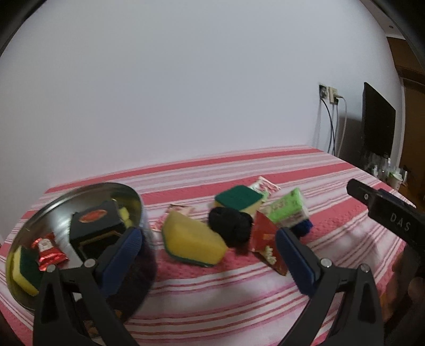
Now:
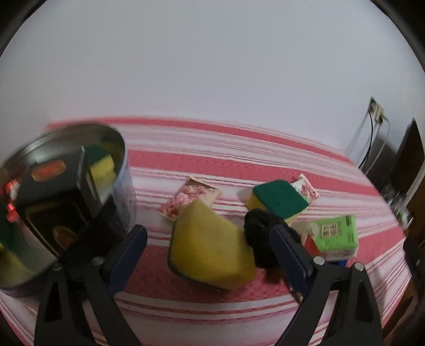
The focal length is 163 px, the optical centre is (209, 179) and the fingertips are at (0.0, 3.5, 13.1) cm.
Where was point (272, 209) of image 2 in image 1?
[229, 206]
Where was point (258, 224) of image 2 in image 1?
[215, 214]
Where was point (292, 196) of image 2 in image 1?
[246, 194]
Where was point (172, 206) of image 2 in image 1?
[160, 222]
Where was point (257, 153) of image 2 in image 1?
[222, 174]
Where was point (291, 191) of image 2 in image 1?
[247, 190]
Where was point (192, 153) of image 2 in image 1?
[171, 188]
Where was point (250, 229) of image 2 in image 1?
[212, 218]
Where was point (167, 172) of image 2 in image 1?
[154, 205]
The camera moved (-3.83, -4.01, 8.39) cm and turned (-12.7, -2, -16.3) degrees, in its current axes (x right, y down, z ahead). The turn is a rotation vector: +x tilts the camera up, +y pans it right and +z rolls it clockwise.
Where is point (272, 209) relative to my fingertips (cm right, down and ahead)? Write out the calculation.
In image 1: (229, 206)
Lens distortion: too large to triangulate
Depth by eye: about 17.5 cm
Right of the camera: about 7.3 cm
Down from the camera: about 3.5 cm
From the fingertips = (right, down, depth) - fingertips = (7.3, 3.5, 17.5) - (0.0, 3.5, 13.1) = (7.3, 0.0, 4.4) cm
Between the fingers? no
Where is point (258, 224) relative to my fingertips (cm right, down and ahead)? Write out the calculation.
In image 1: (215, 214)
Lens distortion: small
With the camera's turn undone = (215, 214) rotated by (12.7, 2, 16.3) degrees = (216, 179)
Disparity in y = 179 - 224 = -45 px
Pixels from centre = 179 - 179 = 0 px
Depth = (focal length * move down - pixels from centre * move ahead) / disparity = (163 * (-4.01) - 0 * 8.39) / (-45) = (-653.63 - 0) / (-45) = -653.63 / (-45) = 14.5 cm
Right of the camera: about 4.7 cm
Down from the camera: about 4.2 cm
From the fingertips = (right, down, depth) - fingertips = (4.7, 4.2, 14.5) - (0.0, 3.5, 13.1) = (4.7, 0.7, 1.4) cm
Between the fingers? maybe
